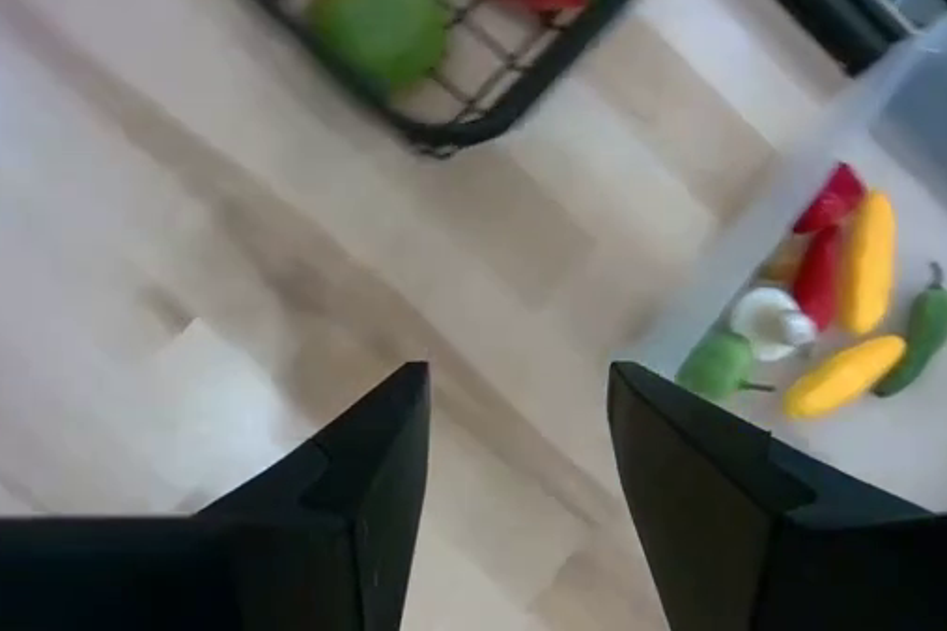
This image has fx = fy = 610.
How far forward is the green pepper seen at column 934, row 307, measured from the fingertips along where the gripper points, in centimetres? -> Roughly 15 centimetres ahead of the tips.
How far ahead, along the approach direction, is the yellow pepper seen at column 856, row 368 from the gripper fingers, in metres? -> 0.13 metres.
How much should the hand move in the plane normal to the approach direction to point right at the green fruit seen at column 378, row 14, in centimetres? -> To line the gripper up with the green fruit seen at column 378, row 14 in its own frame, it should move 4 centimetres left and 7 centimetres up.
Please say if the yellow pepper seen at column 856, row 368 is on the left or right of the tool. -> Going by the photo, right.
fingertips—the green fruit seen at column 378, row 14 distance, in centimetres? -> 16 centimetres away.
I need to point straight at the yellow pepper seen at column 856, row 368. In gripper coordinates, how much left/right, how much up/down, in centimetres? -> Go 15 centimetres right and 6 centimetres down.
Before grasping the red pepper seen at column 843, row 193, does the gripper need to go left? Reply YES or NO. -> NO.
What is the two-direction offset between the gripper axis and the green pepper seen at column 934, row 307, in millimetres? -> It's 188 millimetres right and 43 millimetres down in the gripper's frame.
